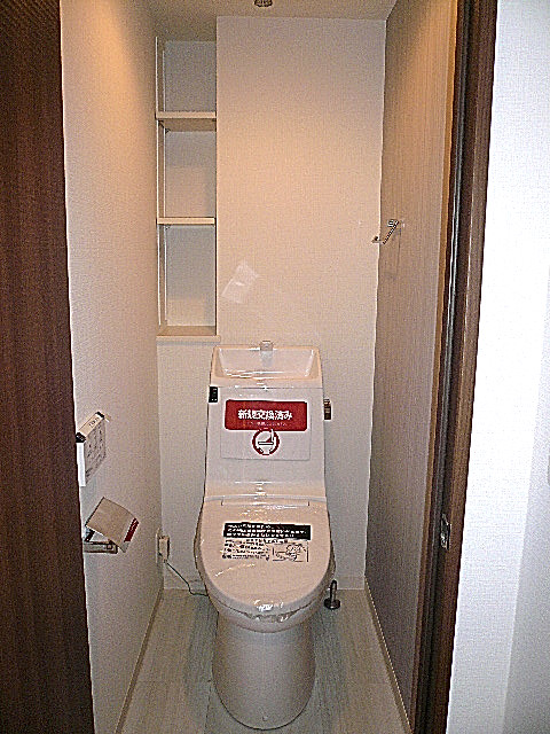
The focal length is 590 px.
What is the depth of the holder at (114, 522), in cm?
135.7
